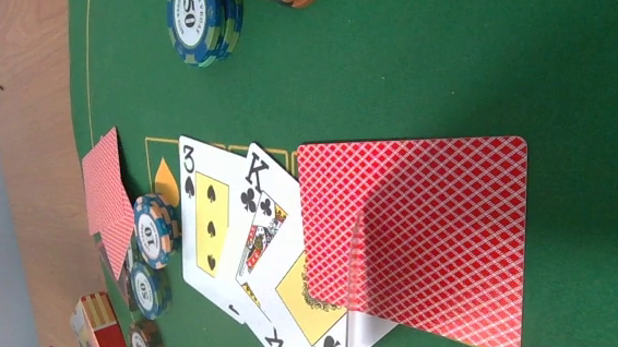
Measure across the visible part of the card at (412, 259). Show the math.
Actual size ≈ 6.2 cm
Edges: (412, 141), (412, 325)
Size in pixels = 325 - 141 = 184 px
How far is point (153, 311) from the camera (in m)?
0.279
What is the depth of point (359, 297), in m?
0.162
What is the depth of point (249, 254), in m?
0.206
